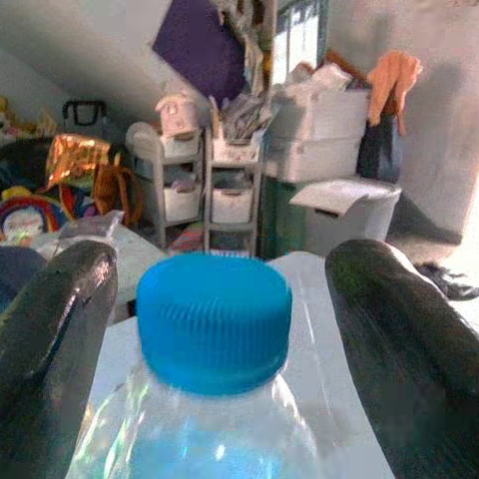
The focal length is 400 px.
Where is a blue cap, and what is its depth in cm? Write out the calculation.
Pixel: (212, 319)
Edge pixels: (137, 324), (290, 324)
Apparent size = 290 - 137 = 153 px
Real size ≈ 2.9 cm
Distance = focal length · real size / apparent size = 400 · 2.9 / 153 = 7.6 cm
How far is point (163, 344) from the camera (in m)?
0.073
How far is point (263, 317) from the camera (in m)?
0.069
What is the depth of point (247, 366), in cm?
6.9
